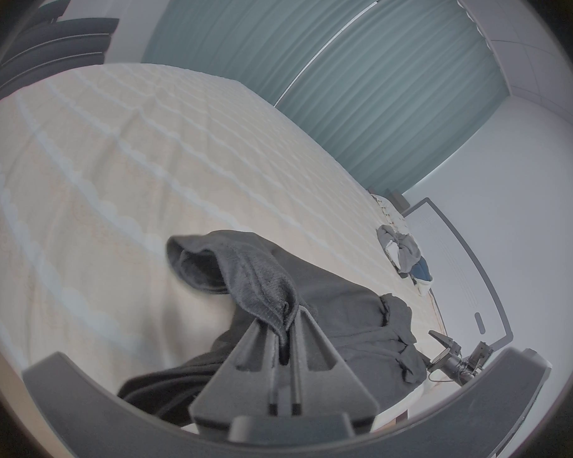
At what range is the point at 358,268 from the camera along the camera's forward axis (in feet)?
1.138

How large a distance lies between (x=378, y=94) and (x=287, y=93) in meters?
0.818

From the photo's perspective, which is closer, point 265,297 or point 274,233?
point 265,297

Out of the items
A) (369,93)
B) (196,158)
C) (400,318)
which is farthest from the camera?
(369,93)

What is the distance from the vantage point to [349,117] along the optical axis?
4.117 ft

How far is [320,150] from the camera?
1003 millimetres

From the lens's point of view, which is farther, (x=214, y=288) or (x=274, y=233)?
(x=274, y=233)

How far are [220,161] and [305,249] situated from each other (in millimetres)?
196

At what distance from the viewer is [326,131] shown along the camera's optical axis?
1.374 meters

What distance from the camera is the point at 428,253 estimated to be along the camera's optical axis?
1.120 meters

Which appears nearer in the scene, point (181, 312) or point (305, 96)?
point (181, 312)

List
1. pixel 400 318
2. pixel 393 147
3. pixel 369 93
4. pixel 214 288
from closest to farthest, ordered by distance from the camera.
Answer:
pixel 214 288
pixel 400 318
pixel 369 93
pixel 393 147

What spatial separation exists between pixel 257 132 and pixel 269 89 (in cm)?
118.3

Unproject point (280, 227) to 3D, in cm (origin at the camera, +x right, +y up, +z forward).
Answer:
(-0.9, 0.3, 24.9)

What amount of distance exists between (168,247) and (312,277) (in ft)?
0.561

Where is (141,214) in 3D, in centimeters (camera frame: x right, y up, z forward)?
(-13.6, 1.3, 12.0)

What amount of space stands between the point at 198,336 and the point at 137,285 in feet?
0.199

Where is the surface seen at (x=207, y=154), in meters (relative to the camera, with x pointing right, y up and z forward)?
(-0.126, 0.118, 0.229)

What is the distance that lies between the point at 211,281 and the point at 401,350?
0.415 metres

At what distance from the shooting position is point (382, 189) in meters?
1.738

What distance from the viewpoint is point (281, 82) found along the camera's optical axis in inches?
43.27

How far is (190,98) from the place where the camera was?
30.0 cm

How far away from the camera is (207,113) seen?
0.303m
